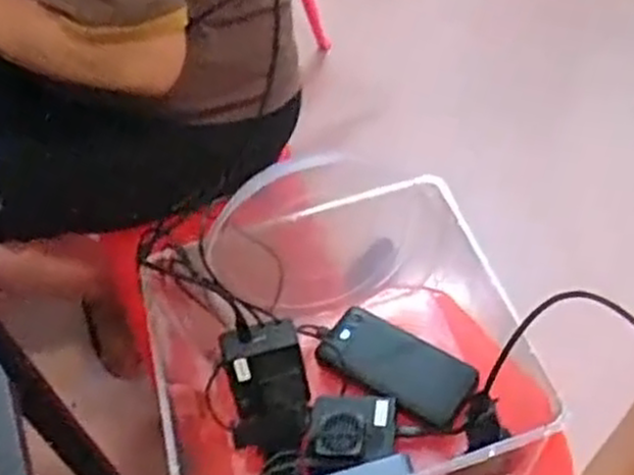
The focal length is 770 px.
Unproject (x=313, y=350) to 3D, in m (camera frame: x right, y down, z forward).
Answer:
(-0.002, 0.113, 0.779)

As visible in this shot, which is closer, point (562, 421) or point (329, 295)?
point (562, 421)

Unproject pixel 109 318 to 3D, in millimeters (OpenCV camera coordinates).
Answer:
(-308, 123, 1211)

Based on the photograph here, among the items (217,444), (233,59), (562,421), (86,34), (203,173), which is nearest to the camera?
(562,421)

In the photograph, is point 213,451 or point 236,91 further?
point 236,91

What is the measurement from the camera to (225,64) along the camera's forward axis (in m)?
0.86

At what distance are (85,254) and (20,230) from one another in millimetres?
93

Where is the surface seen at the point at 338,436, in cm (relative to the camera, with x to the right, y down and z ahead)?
(2.0, 17.9, 69.4)

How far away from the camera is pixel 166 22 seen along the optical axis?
0.73m

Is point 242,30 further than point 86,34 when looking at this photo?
Yes

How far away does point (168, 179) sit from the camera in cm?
94.2

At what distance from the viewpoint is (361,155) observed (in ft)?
6.68

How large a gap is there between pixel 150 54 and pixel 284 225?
0.20m

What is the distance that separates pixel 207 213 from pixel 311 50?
1.11m

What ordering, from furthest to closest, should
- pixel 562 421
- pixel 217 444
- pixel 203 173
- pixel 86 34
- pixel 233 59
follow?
pixel 203 173 → pixel 233 59 → pixel 217 444 → pixel 86 34 → pixel 562 421

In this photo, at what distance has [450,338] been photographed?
0.85m

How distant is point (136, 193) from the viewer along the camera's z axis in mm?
941

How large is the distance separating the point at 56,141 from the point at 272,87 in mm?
243

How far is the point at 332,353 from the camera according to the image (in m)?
0.78

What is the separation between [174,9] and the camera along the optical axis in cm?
73.2

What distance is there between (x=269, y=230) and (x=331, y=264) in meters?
0.08

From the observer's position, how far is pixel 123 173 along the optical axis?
0.93 metres

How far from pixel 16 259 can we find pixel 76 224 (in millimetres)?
154
